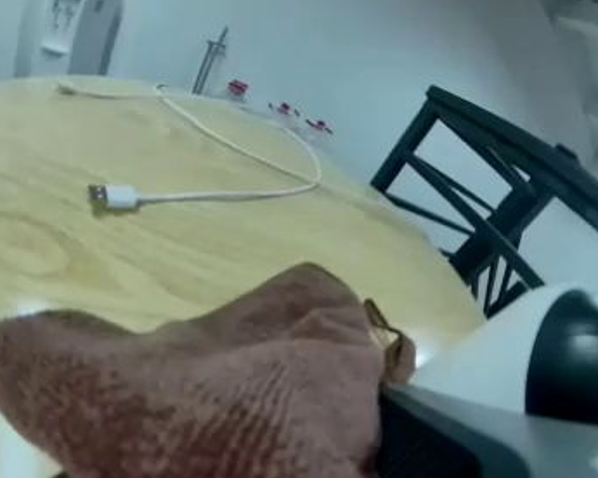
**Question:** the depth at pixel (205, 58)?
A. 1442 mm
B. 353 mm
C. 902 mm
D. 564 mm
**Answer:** A

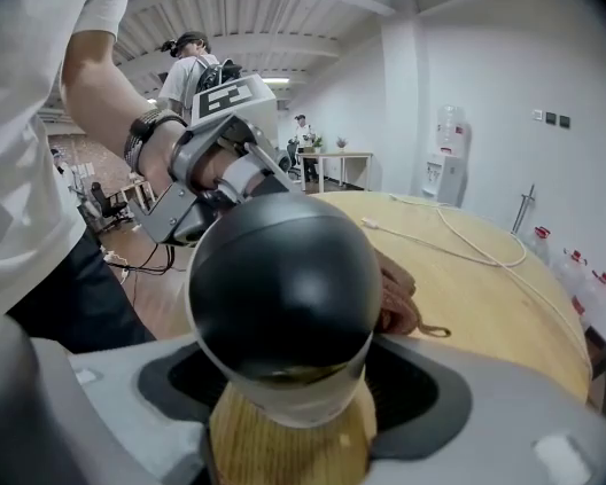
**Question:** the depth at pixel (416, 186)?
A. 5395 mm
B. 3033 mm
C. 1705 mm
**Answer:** C

